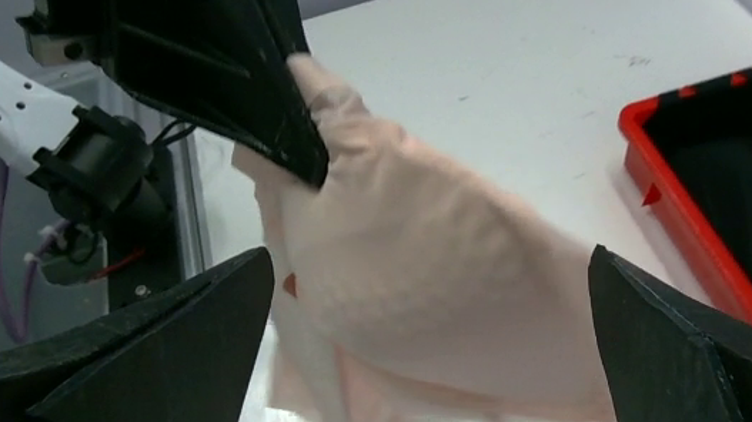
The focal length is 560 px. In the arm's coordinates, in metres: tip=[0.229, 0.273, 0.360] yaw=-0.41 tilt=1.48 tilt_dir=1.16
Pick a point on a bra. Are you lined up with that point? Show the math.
Bra: at (453, 265)
Spot straight below the gripper: (437, 305)
Offset right in the image ~ 0.005 m
Offset up in the image ~ 0.008 m
Image right, in the arm's axes = (cos(yaw), sin(yaw)) = (cos(-0.41), sin(-0.41)) = (0.917, -0.399)
Image up, in the arm's axes = (-sin(yaw), cos(yaw)) = (0.399, 0.917)
Move = offset right * image right + offset up * image up = 0.005 * (0.917, -0.399) + 0.008 * (0.399, 0.917) = (0.008, 0.005) m
New position = tip + move = (0.229, 0.273) + (0.008, 0.005) = (0.237, 0.278) m
Distance to move = sqrt(0.008**2 + 0.005**2) = 0.009 m
Lined up (within 0.02 m)? 0.009 < 0.02, so yes
